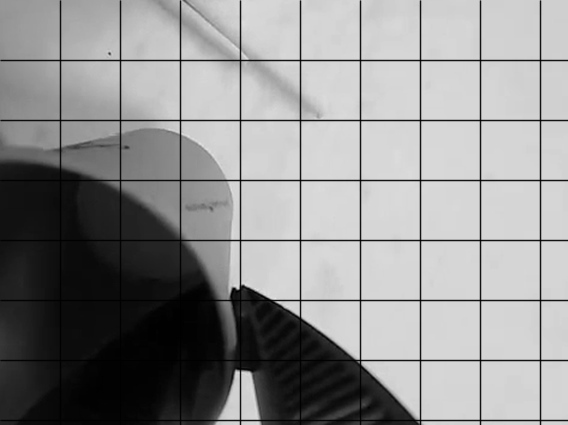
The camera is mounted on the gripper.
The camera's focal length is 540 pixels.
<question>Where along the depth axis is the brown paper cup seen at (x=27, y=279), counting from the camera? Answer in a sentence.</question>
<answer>The z-distance from the camera to the brown paper cup seen at (x=27, y=279) is 15.2 cm.</answer>
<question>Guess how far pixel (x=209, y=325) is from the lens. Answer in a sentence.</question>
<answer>Pixel (x=209, y=325) has a depth from the camera of 12.0 cm.</answer>
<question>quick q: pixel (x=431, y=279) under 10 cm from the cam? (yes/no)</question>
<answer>no</answer>
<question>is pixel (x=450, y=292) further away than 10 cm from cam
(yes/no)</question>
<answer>yes</answer>
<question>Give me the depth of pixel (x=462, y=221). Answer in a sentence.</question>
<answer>Looking through the camera, pixel (x=462, y=221) is about 25.2 cm away.</answer>
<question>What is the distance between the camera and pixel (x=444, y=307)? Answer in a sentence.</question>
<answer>Measured from the camera, pixel (x=444, y=307) is 24.8 cm away.</answer>
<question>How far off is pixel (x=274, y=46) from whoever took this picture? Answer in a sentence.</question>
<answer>From where the picture was taken, pixel (x=274, y=46) is about 22.0 cm away.</answer>
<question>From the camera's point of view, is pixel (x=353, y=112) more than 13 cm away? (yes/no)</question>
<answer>yes</answer>
